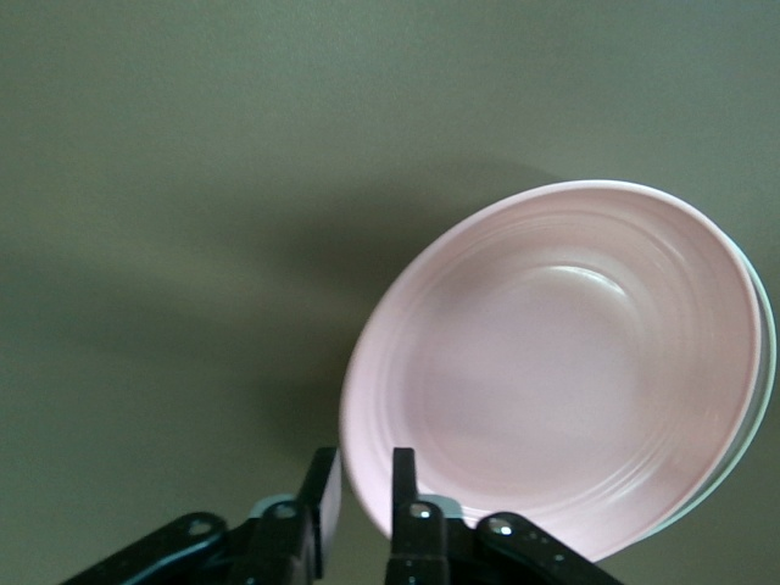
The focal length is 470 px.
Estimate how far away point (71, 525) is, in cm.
26.6
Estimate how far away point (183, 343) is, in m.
0.23
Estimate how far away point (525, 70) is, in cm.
20.4
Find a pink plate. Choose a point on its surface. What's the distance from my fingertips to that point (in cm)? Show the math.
Where the fingertips would meet: pixel (364, 476), depth ≈ 16.4 cm
Pink plate: pixel (562, 354), depth ≈ 23.6 cm
Forward = object depth - fingertip depth = 23.6 - 16.4 = 7.2 cm
Right of the fingertips ≈ 9.5 cm
Down from the fingertips ≈ -3.4 cm
Total distance = √(forward² + right² + down²) = √(7.2² + 9.5² + (-3.4)²) = 12.4 cm
